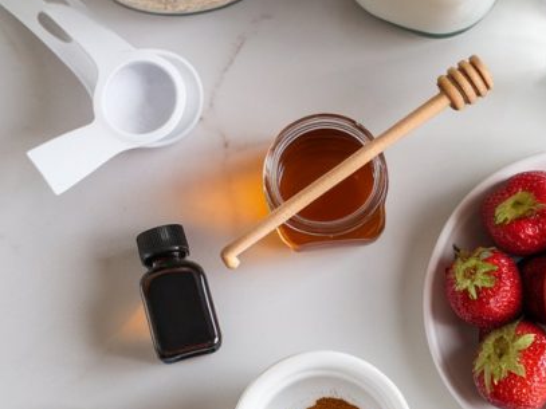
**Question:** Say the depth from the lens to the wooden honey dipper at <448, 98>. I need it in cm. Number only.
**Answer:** 89.7

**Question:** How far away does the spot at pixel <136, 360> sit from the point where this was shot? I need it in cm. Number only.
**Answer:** 93.6

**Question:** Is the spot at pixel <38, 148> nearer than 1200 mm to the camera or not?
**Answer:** Yep

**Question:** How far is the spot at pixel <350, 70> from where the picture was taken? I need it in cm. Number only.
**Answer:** 95.0

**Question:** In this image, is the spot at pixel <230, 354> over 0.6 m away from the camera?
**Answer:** Yep

